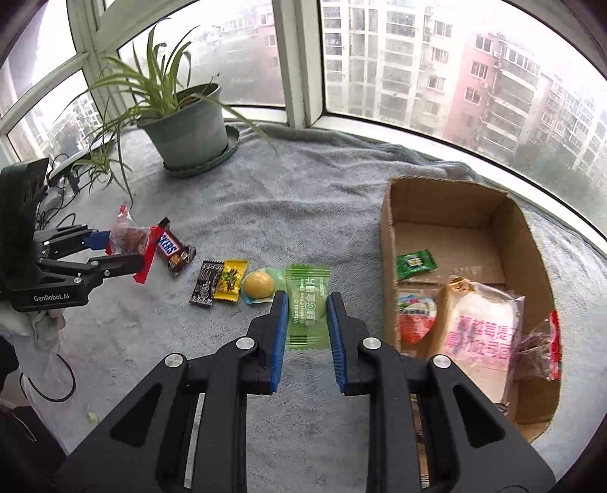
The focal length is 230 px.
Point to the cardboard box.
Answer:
[387,235]

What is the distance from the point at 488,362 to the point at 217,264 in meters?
0.26

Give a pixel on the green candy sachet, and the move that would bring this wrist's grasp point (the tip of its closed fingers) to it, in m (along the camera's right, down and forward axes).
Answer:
[307, 300], offset (0.001, -0.004, -0.004)

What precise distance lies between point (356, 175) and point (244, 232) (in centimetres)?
16.4

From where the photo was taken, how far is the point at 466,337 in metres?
0.14

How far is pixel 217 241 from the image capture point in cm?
25.5

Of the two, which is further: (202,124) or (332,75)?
(332,75)

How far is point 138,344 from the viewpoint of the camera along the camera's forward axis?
0.18 metres

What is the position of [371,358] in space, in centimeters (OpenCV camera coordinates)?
(2.2, 3.9, 6.9)

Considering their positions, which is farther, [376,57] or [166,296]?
[376,57]

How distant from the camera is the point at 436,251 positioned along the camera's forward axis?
0.721ft

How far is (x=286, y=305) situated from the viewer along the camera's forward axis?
112 mm

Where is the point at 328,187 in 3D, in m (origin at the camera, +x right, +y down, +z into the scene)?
(0.030, -0.066, 0.287)

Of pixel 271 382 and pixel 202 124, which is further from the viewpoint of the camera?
pixel 202 124

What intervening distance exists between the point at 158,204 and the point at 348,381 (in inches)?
13.90

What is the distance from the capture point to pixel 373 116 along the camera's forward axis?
1.119 feet

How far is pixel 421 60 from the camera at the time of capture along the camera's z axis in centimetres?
22.7

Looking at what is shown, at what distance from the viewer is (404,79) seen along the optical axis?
266 millimetres

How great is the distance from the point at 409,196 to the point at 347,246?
8.3 centimetres
